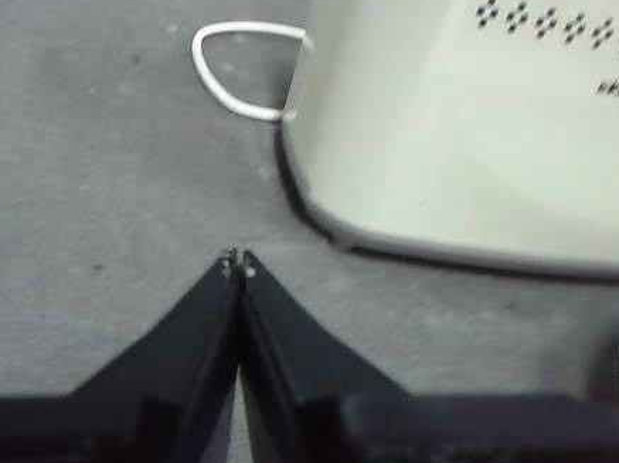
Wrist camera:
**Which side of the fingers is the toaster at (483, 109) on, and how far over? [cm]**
right 11.4

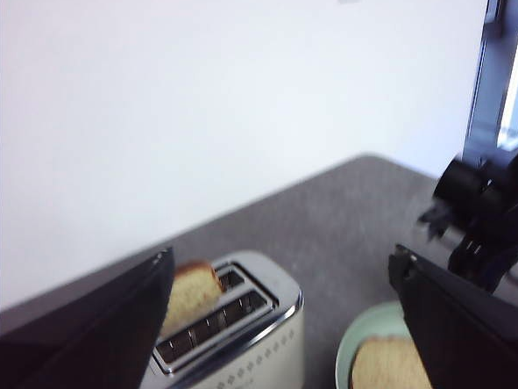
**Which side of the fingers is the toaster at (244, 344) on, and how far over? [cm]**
left 4.4

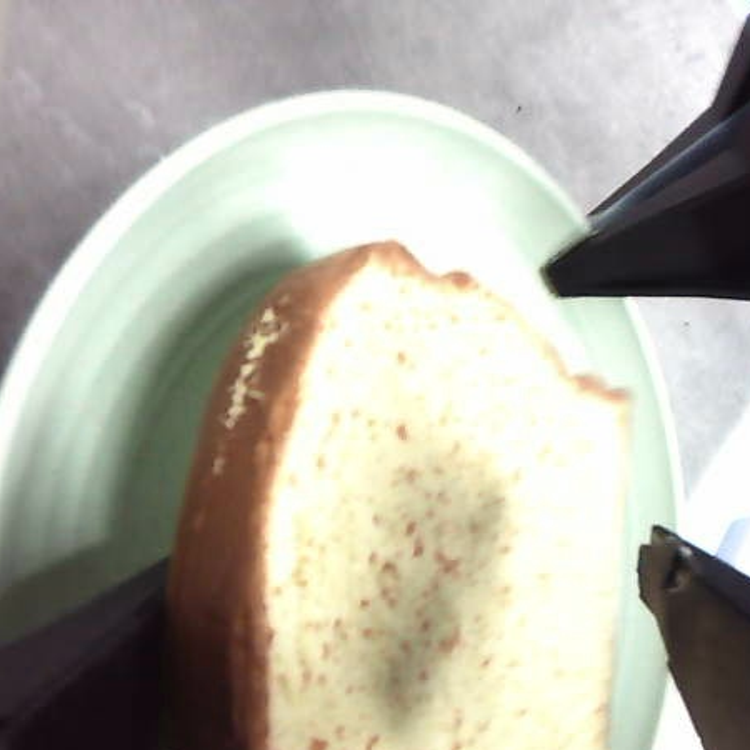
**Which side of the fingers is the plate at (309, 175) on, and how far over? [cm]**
left 2.8

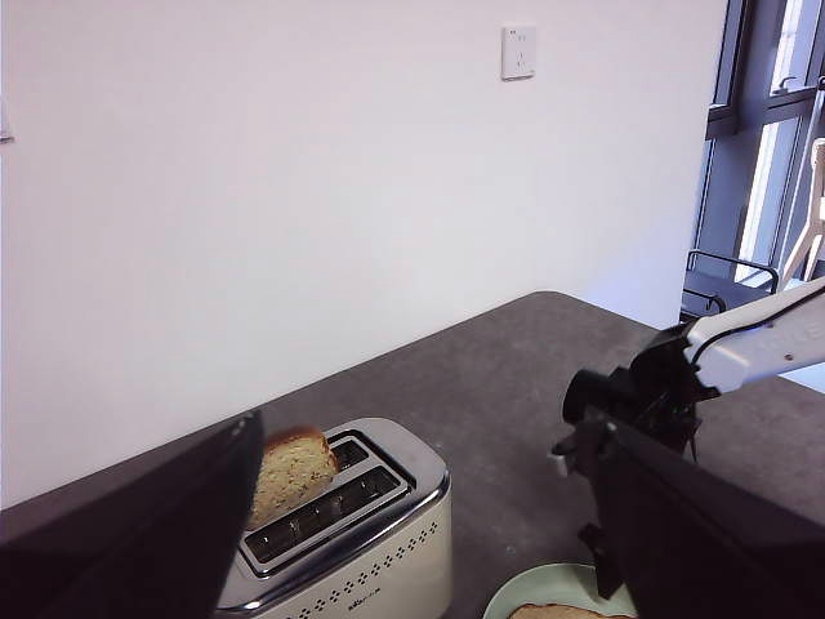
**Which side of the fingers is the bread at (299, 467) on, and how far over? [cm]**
left 11.3

